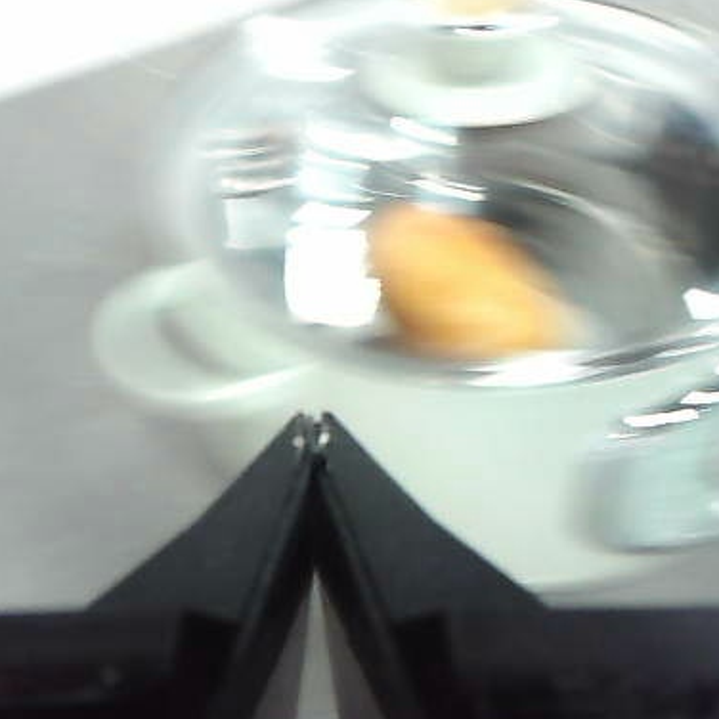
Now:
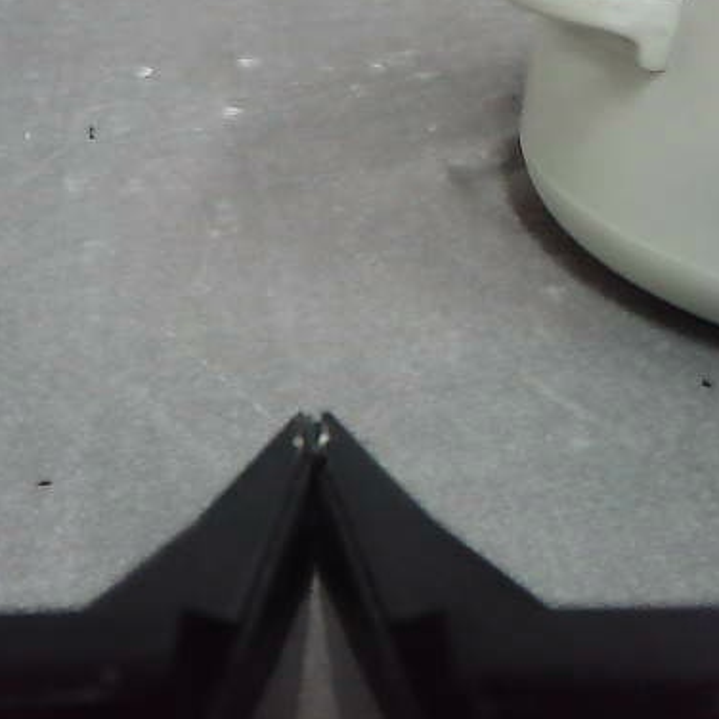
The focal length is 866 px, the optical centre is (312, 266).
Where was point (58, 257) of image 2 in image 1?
out of view
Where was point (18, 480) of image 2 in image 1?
out of view
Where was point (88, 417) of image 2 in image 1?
out of view
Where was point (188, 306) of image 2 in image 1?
out of view
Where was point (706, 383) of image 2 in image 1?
hidden
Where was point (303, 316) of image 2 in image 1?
hidden
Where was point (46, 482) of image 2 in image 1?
out of view
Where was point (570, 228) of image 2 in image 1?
hidden
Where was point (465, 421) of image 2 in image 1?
out of view
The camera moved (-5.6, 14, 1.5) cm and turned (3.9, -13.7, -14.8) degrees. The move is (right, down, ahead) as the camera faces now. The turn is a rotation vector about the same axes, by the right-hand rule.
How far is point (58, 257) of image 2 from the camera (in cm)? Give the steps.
Match in image 1: out of view, so can't triangulate
Depth by eye: about 36.8 cm
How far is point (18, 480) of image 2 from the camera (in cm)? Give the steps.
Match in image 1: out of view, so can't triangulate
Depth by eye: about 26.7 cm
